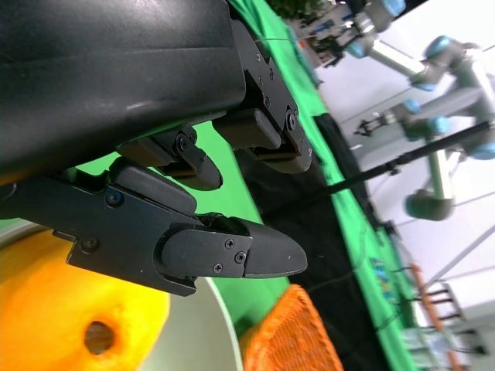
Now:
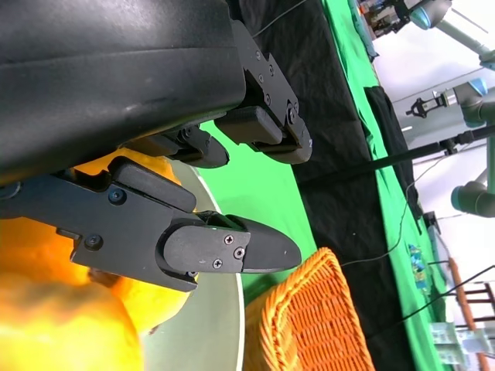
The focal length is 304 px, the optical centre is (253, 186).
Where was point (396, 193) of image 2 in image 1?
[353, 212]
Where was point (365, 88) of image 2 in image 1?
[313, 117]
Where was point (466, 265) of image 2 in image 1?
[428, 266]
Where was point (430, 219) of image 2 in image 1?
[390, 227]
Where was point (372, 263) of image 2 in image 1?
[340, 281]
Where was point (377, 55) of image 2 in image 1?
[322, 82]
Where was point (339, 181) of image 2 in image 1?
[301, 208]
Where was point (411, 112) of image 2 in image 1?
[358, 132]
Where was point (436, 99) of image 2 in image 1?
[378, 119]
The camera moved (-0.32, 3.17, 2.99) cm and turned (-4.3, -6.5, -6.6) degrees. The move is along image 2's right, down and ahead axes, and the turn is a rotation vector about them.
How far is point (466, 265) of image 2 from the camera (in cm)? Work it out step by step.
Match in image 1: (428, 266)
Lens distortion: small
Corrected for the turn = (428, 266) rotated by (4.3, 6.5, 6.6) degrees = (463, 270)
Disparity in y = 270 - 265 = 5 px, too small to triangulate
Depth ≈ 166.0 cm
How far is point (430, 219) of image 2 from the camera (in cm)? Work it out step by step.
Match in image 1: (390, 227)
Lens distortion: small
Corrected for the turn = (390, 227) rotated by (4.3, 6.5, 6.6) degrees = (428, 224)
Disparity in y = 224 - 219 = 5 px, too small to triangulate
Depth ≈ 145.5 cm
